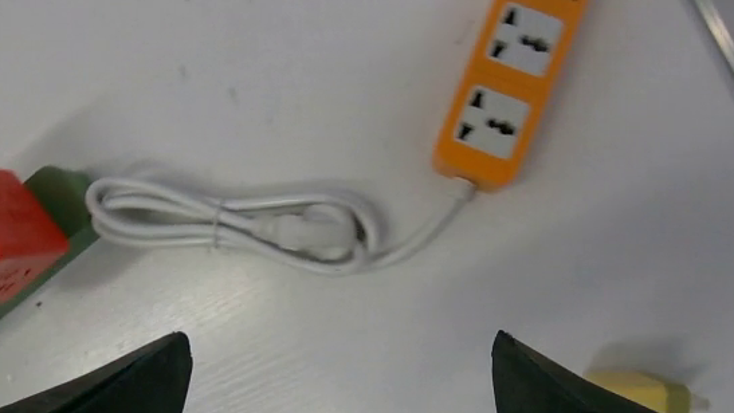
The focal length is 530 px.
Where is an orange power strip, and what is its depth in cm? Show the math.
Location: (541, 2)
Edge pixels: (474, 50), (553, 82)
Size in the image = sqrt((553 - 474)**2 + (82 - 50)**2) = 85 px
Actual size ~ 4.8 cm
Distance from the camera = focal length * actual size / size in the image = 530 * 4.8 / 85 = 29.9 cm
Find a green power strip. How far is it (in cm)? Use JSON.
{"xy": [58, 187], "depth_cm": 31.8}
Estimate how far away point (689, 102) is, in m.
0.315
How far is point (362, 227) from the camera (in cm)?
31.9
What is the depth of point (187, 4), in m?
0.340
